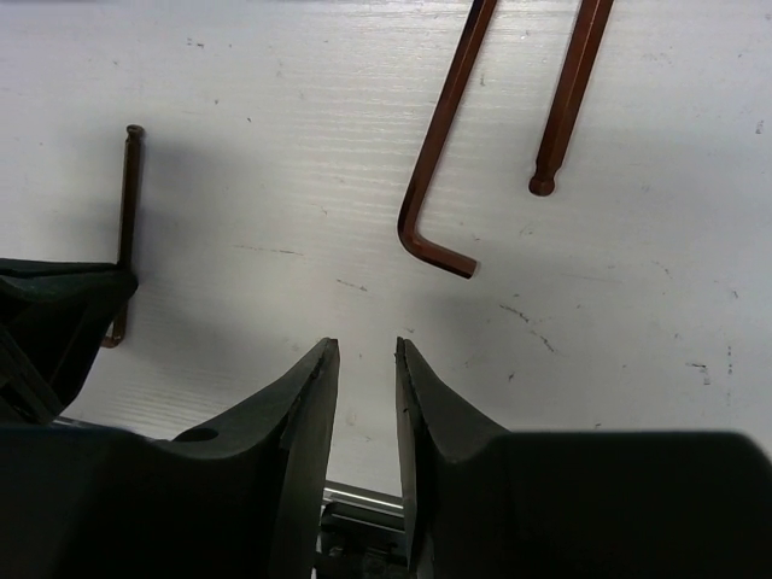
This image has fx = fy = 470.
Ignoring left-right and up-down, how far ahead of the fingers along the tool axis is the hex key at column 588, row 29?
0.094 meters
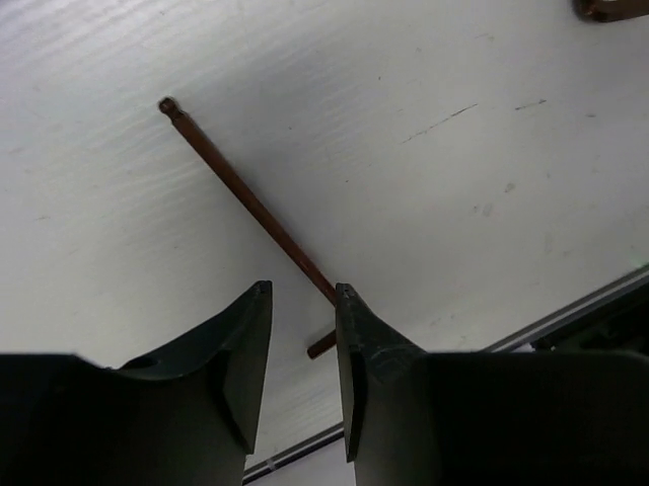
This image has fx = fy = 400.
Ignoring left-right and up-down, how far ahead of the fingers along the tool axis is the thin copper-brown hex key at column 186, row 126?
0.048 meters
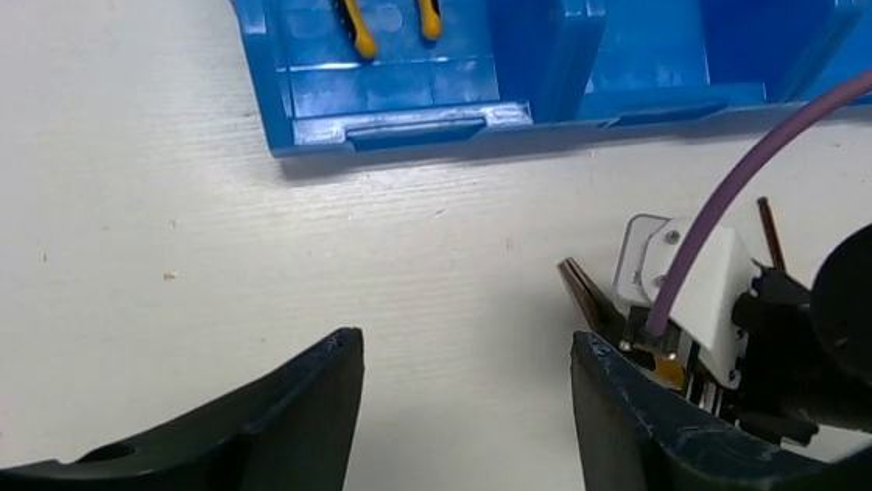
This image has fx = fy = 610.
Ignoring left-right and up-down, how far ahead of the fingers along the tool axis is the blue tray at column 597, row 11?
0.195 meters
